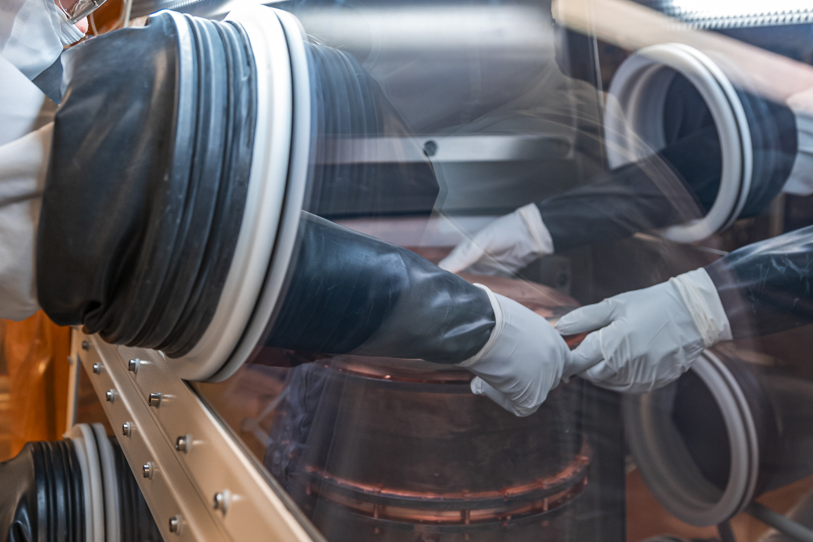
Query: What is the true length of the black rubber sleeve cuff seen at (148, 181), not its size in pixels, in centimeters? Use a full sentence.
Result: At full length, the black rubber sleeve cuff seen at (148, 181) measures close to 25.8 cm.
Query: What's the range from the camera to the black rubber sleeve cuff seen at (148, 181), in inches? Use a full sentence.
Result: Seen from the camera, the black rubber sleeve cuff seen at (148, 181) lies at a depth of 30.1 in.
